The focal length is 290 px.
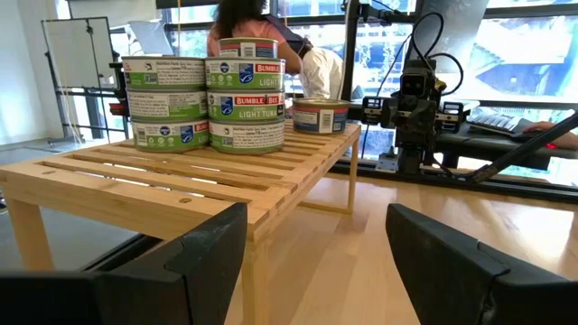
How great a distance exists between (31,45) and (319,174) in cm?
464.7

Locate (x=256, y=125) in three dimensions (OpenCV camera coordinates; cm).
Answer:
(-3.6, -4.1, 29.7)

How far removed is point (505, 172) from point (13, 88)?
4.61m

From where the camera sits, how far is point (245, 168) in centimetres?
26.3

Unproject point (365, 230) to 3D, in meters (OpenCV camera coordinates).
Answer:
(0.120, 0.105, 0.473)

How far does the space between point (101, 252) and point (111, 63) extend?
96.31 inches

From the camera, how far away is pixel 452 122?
53.6 cm

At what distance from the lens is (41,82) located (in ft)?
11.61

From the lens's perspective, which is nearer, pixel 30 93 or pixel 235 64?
pixel 235 64

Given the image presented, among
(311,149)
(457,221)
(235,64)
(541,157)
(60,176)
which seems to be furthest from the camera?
(541,157)

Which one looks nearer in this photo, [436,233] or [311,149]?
[436,233]

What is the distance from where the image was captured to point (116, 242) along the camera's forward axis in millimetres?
434

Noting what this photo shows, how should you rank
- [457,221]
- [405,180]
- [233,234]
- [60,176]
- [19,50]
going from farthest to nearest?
[19,50] > [405,180] > [457,221] > [60,176] > [233,234]

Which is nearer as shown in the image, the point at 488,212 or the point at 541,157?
the point at 488,212

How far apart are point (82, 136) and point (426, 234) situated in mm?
4453

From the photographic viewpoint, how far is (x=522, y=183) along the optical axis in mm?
689

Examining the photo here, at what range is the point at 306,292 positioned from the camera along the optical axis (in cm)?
34.3

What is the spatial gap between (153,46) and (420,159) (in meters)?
3.63

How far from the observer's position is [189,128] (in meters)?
0.31

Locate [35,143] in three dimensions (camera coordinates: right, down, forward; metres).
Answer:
(-3.108, -0.273, 3.519)

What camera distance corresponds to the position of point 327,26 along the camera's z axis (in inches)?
121.56

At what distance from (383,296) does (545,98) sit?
337.3cm

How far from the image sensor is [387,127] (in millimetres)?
574
